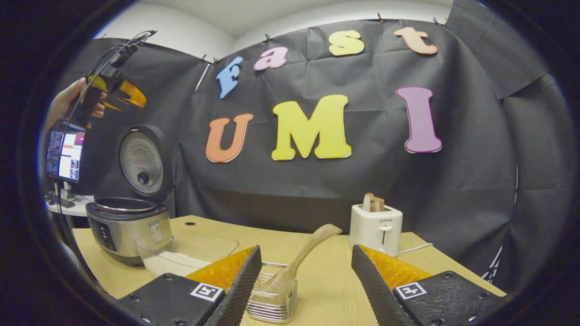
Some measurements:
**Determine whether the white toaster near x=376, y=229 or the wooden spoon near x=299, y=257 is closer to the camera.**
wooden spoon

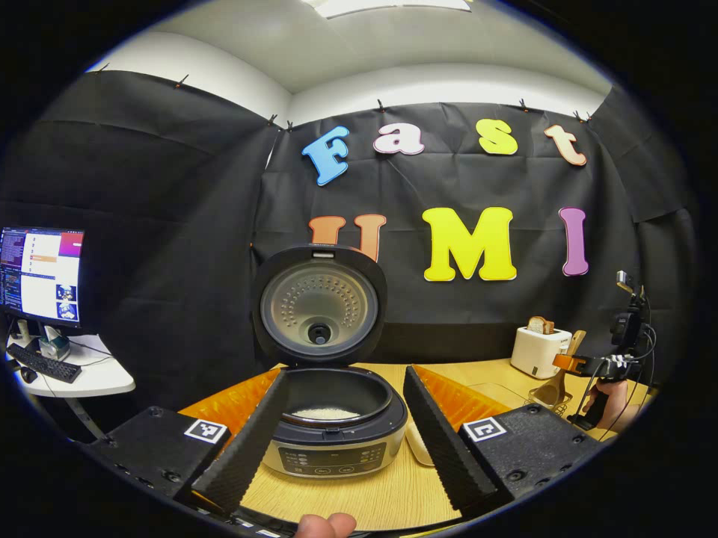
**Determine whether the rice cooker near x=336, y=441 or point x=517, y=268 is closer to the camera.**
rice cooker near x=336, y=441

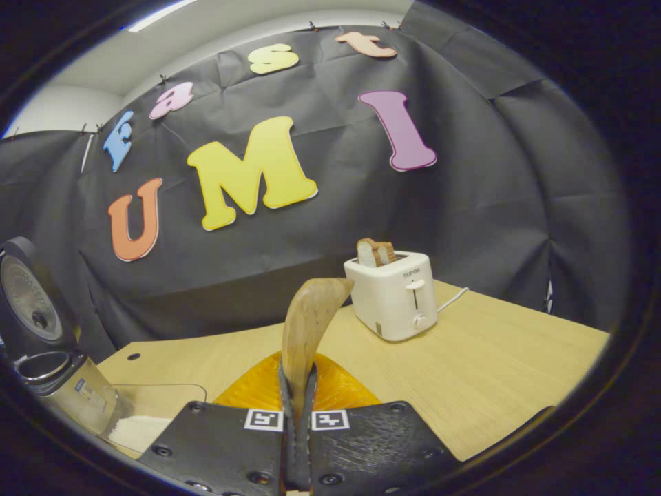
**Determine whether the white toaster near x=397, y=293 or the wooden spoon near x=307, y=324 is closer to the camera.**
wooden spoon

